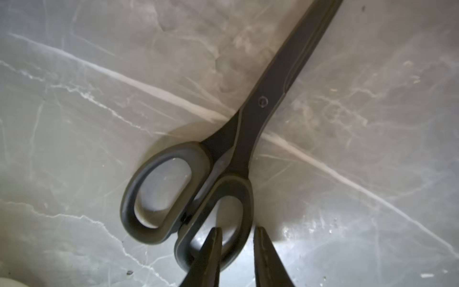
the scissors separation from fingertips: 5.7 cm
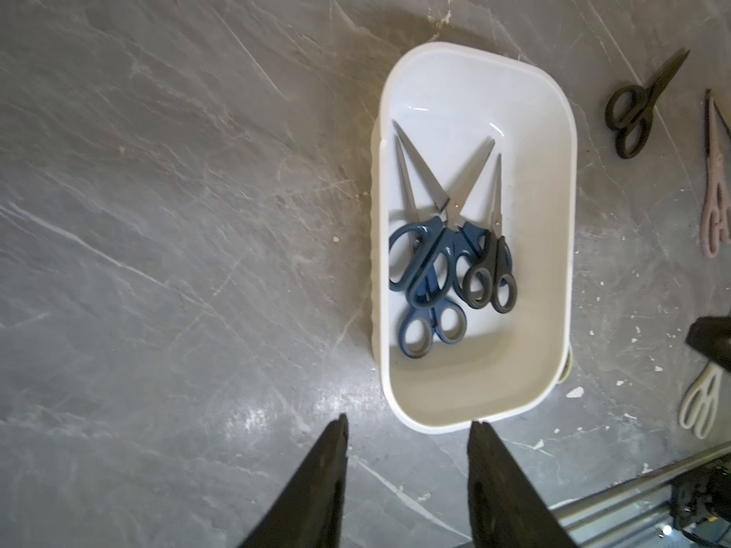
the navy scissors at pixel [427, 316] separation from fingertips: 17.3 cm
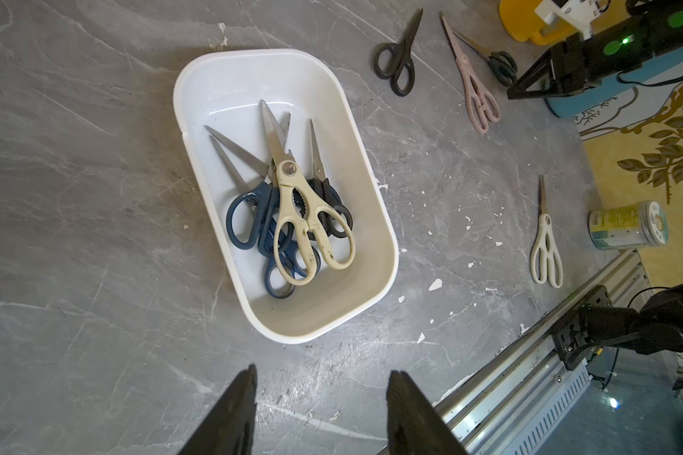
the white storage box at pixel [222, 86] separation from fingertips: 26.9 cm
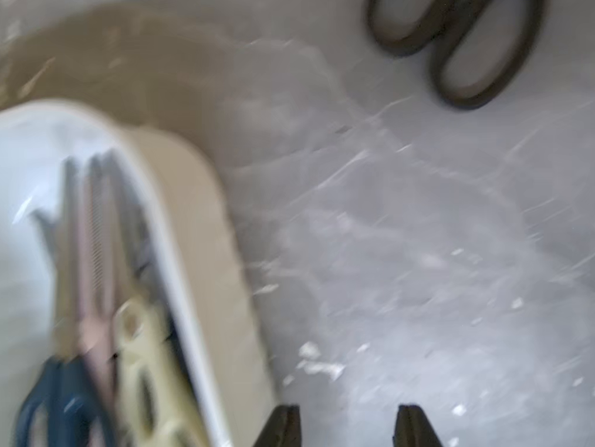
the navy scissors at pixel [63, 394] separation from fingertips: 17.7 cm
